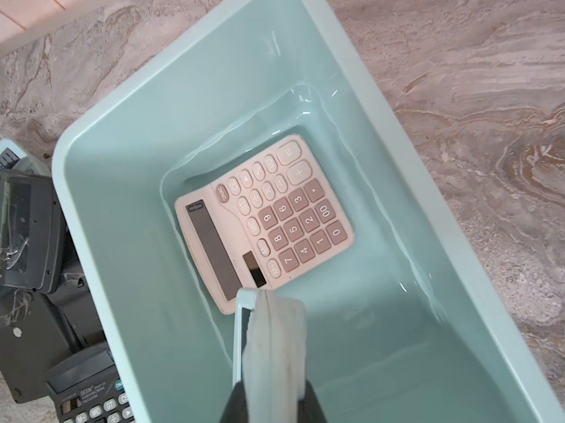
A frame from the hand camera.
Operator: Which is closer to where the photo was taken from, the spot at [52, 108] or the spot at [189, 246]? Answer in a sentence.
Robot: In this photo, of the spot at [52, 108] and the spot at [189, 246], the one closer to the camera is the spot at [189, 246].
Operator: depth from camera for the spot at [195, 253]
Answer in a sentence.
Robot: The estimated depth of the spot at [195, 253] from the camera is 302mm.
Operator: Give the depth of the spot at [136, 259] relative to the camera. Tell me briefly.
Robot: The spot at [136, 259] appears at a camera distance of 248mm.
